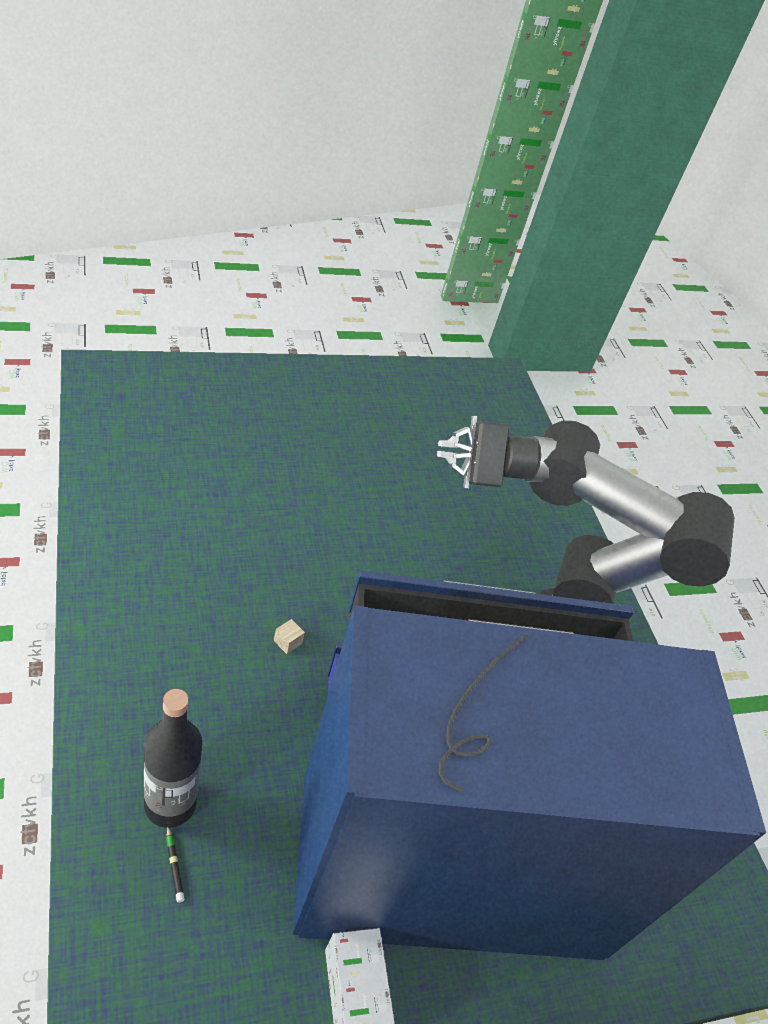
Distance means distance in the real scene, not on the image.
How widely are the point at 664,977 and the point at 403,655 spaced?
0.693 m

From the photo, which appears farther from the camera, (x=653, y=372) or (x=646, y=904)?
(x=653, y=372)

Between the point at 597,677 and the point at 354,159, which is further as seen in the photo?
the point at 354,159

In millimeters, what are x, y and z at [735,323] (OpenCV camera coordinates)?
(1496, -802, 3796)

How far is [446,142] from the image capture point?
3.727m

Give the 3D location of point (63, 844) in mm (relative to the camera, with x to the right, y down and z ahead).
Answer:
(-451, 468, 1256)

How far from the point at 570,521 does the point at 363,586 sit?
758mm

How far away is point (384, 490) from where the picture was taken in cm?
184.6

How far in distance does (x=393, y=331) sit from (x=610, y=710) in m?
2.418

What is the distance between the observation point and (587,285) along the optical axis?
302.4cm

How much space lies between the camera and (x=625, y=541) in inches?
59.48

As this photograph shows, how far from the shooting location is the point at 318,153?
3448 mm

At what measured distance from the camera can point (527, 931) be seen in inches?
47.50

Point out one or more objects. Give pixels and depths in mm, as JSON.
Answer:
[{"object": "pen", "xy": [174, 866], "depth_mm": 1256}]

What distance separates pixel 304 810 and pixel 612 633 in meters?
0.529

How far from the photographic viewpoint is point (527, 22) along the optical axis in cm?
272.6

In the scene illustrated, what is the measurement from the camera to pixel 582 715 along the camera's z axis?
102.6 centimetres

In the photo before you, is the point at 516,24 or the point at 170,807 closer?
the point at 170,807
